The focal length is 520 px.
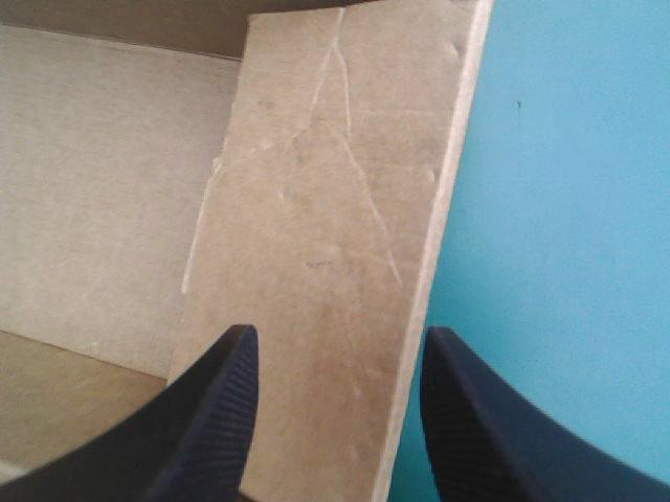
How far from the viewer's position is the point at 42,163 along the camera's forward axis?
0.990 feet

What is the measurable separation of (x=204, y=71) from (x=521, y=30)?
165 mm

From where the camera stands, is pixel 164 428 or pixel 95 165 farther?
pixel 95 165

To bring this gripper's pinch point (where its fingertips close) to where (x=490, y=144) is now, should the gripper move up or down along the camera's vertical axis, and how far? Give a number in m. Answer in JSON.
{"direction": "up", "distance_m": 0.073}

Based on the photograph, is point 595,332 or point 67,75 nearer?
point 595,332

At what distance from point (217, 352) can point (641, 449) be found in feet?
0.740

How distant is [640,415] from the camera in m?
0.238

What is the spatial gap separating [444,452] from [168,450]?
55 millimetres

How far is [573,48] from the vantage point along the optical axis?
9.90 inches

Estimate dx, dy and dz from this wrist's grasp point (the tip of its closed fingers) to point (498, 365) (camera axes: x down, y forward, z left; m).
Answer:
(0.035, 0.128, -0.078)

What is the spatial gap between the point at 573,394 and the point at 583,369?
0.013 m

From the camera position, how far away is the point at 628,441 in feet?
0.783

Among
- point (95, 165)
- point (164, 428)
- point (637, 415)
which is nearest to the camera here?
point (164, 428)

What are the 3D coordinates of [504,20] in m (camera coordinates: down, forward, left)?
(-0.102, 0.259, -0.084)

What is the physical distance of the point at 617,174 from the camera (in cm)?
24.5

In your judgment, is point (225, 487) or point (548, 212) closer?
point (225, 487)

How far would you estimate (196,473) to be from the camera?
7.4cm

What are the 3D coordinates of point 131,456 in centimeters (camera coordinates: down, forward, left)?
(3.0, 6.8, 2.7)

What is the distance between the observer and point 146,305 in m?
0.282

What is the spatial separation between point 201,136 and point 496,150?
0.155 metres

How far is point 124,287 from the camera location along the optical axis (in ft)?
0.937

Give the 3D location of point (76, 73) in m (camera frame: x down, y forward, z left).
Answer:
(-0.088, 0.300, 0.148)

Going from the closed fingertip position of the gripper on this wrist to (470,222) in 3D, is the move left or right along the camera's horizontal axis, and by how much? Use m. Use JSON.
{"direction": "right", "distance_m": 0.066}

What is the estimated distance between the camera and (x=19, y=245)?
0.986 ft

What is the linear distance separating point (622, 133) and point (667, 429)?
13.7cm

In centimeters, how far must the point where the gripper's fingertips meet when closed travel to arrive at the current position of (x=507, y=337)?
15.4

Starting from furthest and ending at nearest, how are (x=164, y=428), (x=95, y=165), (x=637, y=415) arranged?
(x=95, y=165) → (x=637, y=415) → (x=164, y=428)
